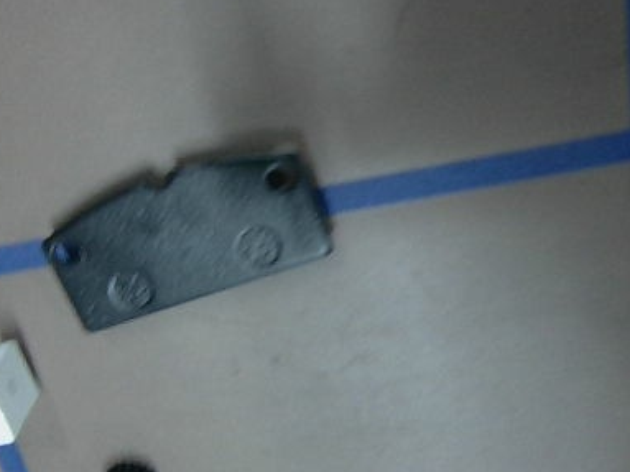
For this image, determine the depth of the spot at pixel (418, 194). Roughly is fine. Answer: 24 centimetres
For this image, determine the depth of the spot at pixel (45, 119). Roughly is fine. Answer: 24 centimetres
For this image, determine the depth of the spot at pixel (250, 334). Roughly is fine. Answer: 26 centimetres
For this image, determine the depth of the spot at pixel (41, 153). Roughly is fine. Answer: 25 centimetres
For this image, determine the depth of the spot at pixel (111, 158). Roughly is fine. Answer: 25 centimetres
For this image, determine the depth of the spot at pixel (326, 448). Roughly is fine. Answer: 28 centimetres
